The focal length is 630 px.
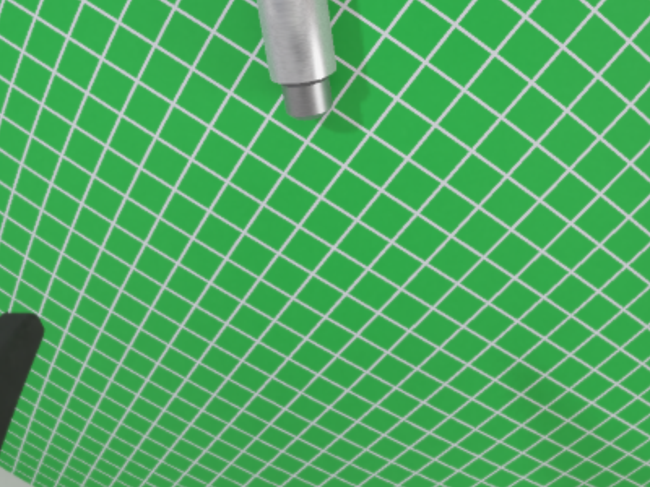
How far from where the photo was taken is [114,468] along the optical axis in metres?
0.35

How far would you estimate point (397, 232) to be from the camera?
0.23m

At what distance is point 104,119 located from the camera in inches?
8.69

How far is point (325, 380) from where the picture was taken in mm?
278

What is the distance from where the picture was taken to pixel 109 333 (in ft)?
0.93

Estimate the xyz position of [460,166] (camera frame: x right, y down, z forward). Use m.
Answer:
(0.046, -0.026, 0.209)

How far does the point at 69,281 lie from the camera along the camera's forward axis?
0.886 feet

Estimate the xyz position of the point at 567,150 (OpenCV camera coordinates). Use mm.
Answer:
(81, -31, 199)

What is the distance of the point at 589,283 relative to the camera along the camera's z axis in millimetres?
227

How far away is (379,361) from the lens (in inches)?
10.47

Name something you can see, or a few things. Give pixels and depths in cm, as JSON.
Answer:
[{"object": "plug", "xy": [296, 26], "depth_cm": 17.1}]
